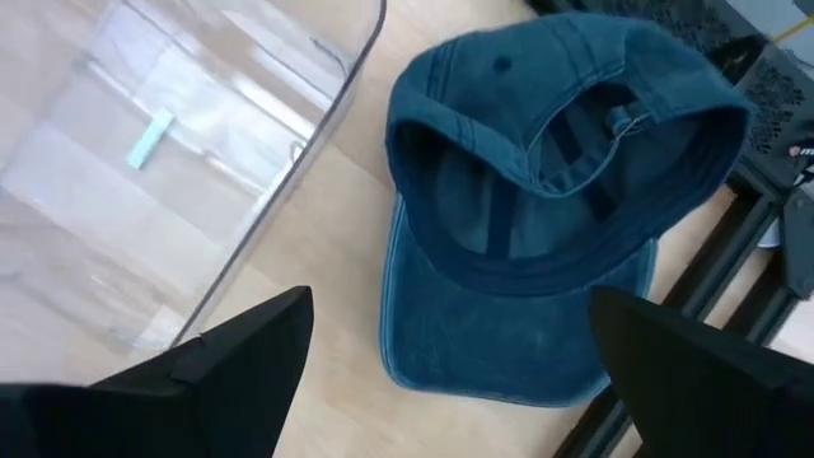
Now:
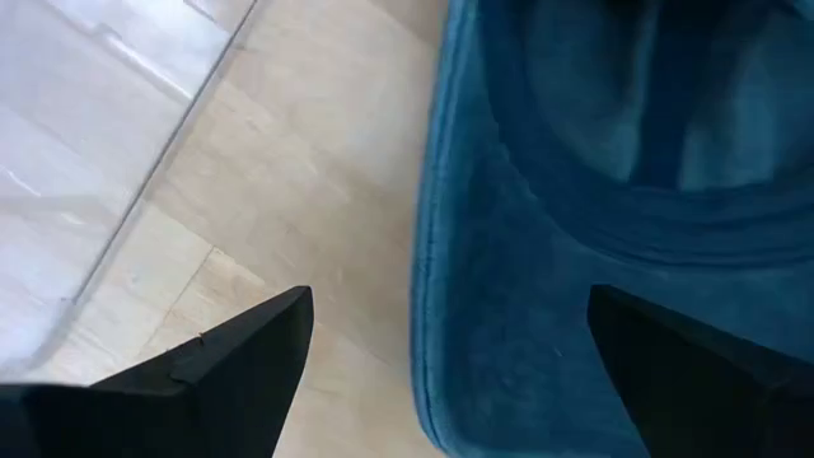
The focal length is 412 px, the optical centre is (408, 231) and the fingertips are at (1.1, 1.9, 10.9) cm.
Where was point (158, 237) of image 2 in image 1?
[251, 281]
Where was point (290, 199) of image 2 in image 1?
[318, 260]
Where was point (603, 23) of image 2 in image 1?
[468, 182]
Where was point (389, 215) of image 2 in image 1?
[367, 268]
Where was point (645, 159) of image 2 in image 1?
[490, 244]
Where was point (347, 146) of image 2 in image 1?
[347, 235]
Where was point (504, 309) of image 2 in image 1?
[420, 314]
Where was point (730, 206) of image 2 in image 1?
[527, 268]
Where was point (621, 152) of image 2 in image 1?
[480, 240]
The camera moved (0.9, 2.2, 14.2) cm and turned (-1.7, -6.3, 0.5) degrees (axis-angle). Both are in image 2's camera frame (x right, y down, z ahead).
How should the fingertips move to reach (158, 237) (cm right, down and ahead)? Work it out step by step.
In image 1: (251, 281)
Lens distortion: small
With the camera's turn undone = (251, 281) rotated by (1.7, 6.3, -0.5) degrees = (302, 268)
Disparity in x = 302 - 158 = 144 px
Pixels from centre = 302 - 408 = -106 px
Depth = (focal length · move right - pixels from centre · move ahead) / disparity = (412 · 0.9 - (-106) · 14.2) / 144 = (370.8 - (-1505.2)) / 144 = 1876 / 144 = 13.0 cm
Right of the camera ≈ -8.0 cm
Down from the camera ≈ 0.2 cm
Offset = (right, down, depth) - fingertips = (-8.0, 0.2, 13.0) - (1.1, 1.9, 10.9) = (-9.1, -1.7, 2.1) cm
Is that point where the fingertips would close? no
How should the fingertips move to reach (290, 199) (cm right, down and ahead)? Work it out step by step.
In image 1: (318, 260)
Lens distortion: small
With the camera's turn undone = (318, 260) rotated by (1.7, 6.3, -0.5) degrees = (365, 248)
Disparity in x = 365 - 290 = 75 px
Pixels from centre = 365 - 408 = -43 px
Depth = (focal length · move right - pixels from centre · move ahead) / disparity = (412 · 0.9 - (-43) · 14.2) / 75 = (370.8 - (-610.6)) / 75 = 981.4 / 75 = 13.1 cm
Right of the camera = (x - centre x) · depth / focal length = (290 - 408) · 13.1 / 412 = -3.8 cm
Down from the camera = (y - centre y) · depth / focal length = (199 - 231) · 13.1 / 412 = -1.0 cm
Offset = (right, down, depth) - fingertips = (-3.8, -1.0, 13.1) - (1.1, 1.9, 10.9) = (-4.9, -2.9, 2.2) cm
Is that point where the fingertips would close? no
